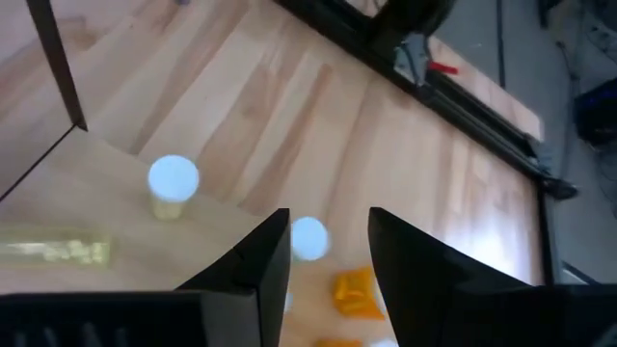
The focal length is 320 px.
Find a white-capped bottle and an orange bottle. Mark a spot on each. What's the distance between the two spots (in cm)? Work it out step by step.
White-capped bottle: at (308, 237), depth ≈ 19.4 cm
Orange bottle: at (354, 291), depth ≈ 23.8 cm
Difference across the image ≈ 6.2 cm
Depth difference = 23.8 - 19.4 = 4.4 cm
Total distance = √(difference across the image² + depth difference²) = √(6.2² + 4.4²) = 7.6 cm
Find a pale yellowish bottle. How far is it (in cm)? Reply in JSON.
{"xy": [61, 252], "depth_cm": 18.7}
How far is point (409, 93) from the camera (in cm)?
47.0
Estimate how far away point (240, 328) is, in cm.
4.8
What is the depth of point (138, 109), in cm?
28.5
